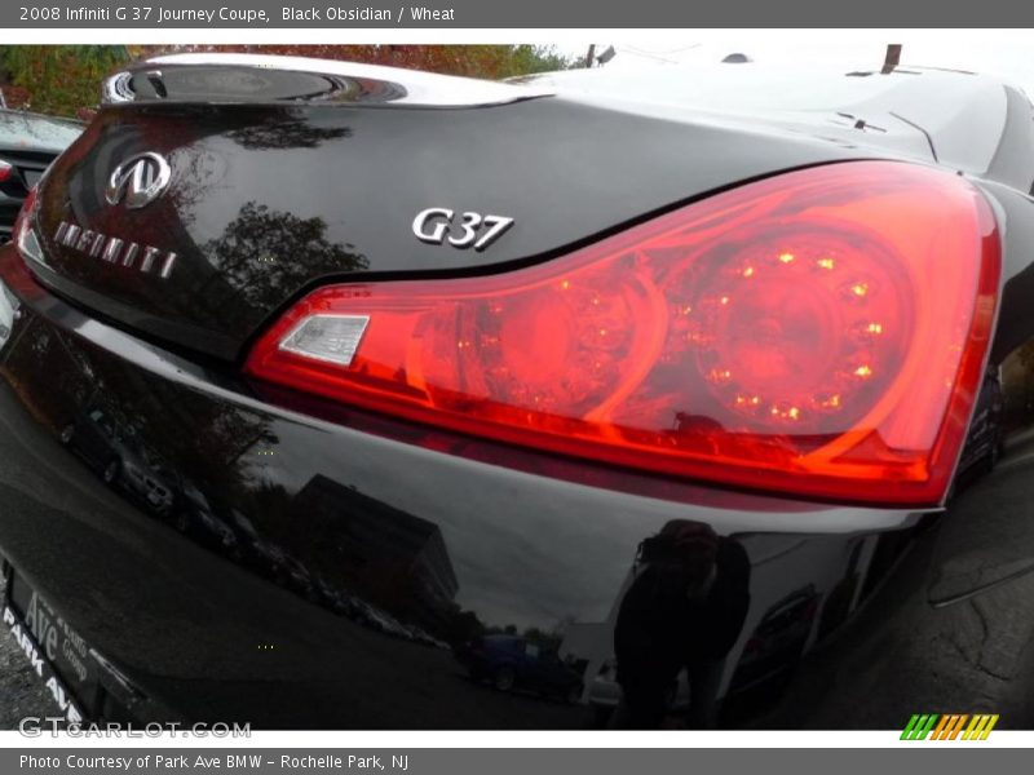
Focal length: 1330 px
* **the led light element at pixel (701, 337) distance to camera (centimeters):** 97.8
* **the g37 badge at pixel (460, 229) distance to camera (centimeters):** 104.2
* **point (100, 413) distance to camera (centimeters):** 114.3
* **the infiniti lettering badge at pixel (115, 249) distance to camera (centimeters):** 123.1
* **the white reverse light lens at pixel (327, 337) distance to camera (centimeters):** 106.6
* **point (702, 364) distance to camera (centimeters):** 97.6
